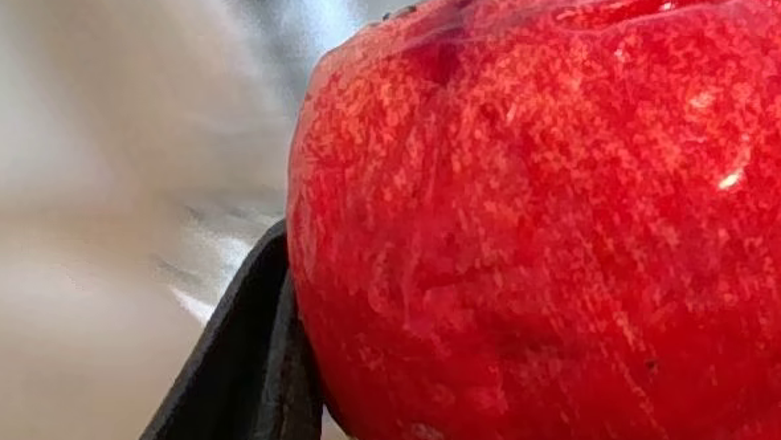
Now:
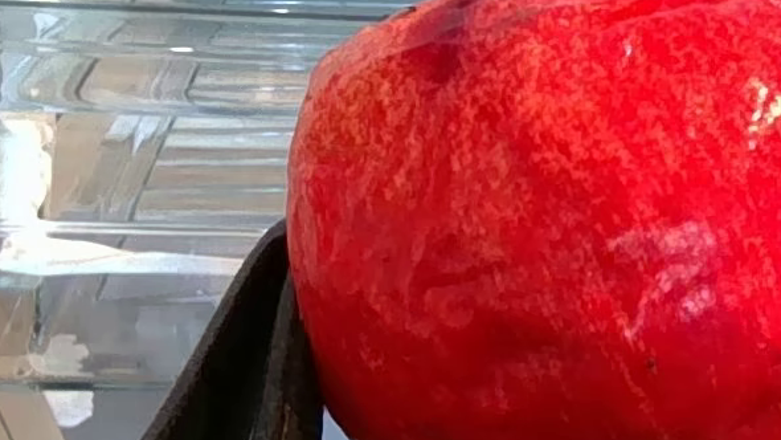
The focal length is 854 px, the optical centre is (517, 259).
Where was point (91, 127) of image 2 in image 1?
hidden
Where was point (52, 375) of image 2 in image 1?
hidden
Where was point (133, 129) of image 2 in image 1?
hidden
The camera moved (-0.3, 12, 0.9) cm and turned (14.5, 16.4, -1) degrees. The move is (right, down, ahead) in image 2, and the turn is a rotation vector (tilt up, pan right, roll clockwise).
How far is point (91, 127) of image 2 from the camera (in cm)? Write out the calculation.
In image 1: hidden, so can't triangulate
Estimated depth ~ 26.3 cm
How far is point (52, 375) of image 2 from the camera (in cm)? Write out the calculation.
In image 1: hidden, so can't triangulate
Estimated depth ~ 33.6 cm
